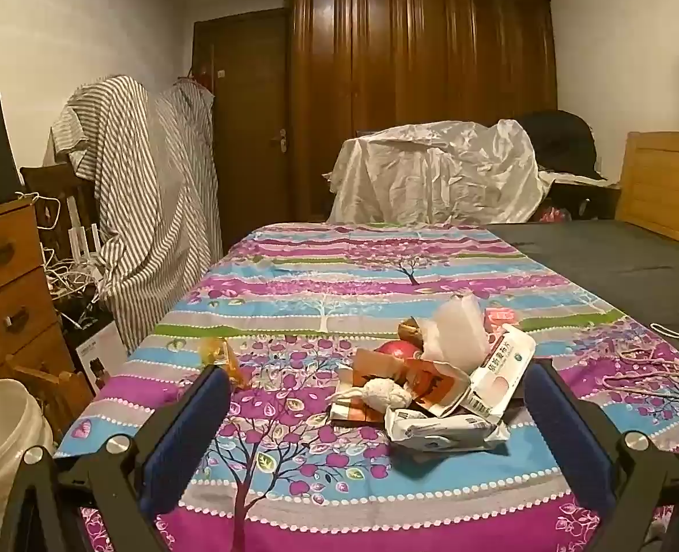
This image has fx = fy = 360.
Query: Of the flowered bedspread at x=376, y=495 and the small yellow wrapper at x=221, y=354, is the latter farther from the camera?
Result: Yes.
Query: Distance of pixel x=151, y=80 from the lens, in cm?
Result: Maybe 195.6 centimeters.
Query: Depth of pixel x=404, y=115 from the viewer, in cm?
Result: I'd estimate 208.9 centimeters.
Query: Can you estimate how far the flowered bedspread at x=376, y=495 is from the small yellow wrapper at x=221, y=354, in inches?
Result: They're about 11.6 inches apart.
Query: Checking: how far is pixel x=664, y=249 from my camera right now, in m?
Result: Close to 0.962 meters.
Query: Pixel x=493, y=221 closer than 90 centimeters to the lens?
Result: No.
